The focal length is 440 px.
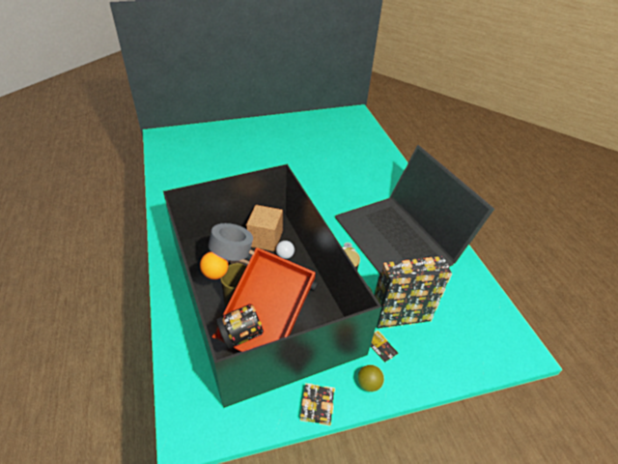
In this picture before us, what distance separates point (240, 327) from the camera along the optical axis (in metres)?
1.04

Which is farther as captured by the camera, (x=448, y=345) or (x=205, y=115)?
(x=205, y=115)

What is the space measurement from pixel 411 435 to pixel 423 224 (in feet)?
2.94

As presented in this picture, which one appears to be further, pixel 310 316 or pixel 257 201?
pixel 257 201

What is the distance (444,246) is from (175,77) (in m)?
1.25

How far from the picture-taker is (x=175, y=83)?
1.82 m

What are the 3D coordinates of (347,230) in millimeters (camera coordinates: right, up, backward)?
(129, 5, -1518)

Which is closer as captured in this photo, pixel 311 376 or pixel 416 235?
pixel 311 376

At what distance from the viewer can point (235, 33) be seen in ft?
5.76

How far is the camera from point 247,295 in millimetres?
1192

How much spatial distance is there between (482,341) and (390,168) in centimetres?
80.1

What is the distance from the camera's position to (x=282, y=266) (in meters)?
1.22

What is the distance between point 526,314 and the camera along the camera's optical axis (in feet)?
7.48

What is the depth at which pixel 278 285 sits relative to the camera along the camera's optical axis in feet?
3.94

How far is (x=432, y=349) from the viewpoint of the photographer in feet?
4.01

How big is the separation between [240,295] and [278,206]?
434 mm

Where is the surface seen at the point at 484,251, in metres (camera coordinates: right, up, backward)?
(1.000, -0.114, -2.580)
